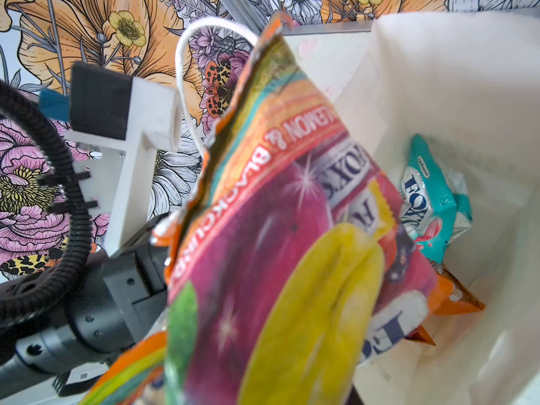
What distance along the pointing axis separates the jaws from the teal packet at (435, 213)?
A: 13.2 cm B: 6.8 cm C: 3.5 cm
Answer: A
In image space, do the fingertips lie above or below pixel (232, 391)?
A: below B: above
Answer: B
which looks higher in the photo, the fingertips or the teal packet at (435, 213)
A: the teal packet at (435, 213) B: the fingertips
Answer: A
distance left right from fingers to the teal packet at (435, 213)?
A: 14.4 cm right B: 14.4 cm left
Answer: A
